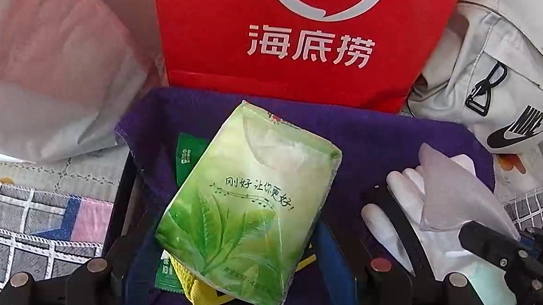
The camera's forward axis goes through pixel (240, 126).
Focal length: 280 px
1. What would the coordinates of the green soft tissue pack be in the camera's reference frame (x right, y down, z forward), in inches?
(0.0, 1.2, 3.9)
